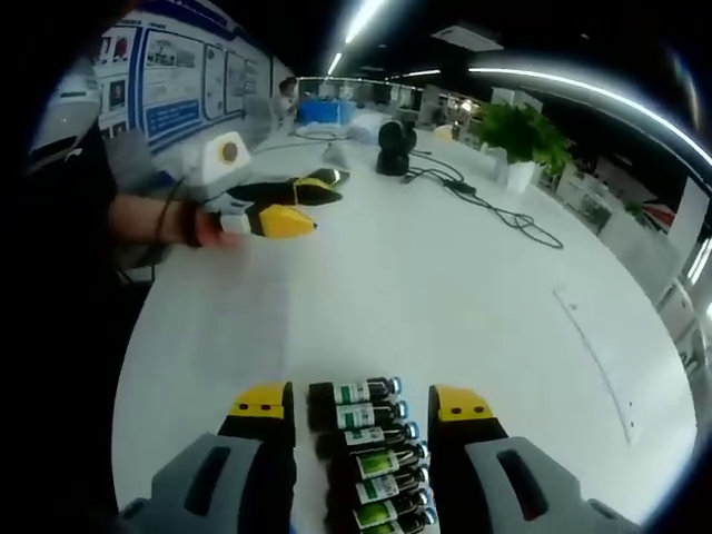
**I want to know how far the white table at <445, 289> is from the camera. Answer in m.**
The depth is 0.270 m.

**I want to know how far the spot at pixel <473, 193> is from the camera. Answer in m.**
The depth is 0.513 m.

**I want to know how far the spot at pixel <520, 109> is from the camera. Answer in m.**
The depth is 0.481 m.

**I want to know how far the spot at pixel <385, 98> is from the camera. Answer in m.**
The depth is 4.521 m.

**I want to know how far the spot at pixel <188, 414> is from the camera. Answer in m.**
The depth is 0.124 m.

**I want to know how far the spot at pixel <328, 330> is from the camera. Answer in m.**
The depth is 0.210 m.

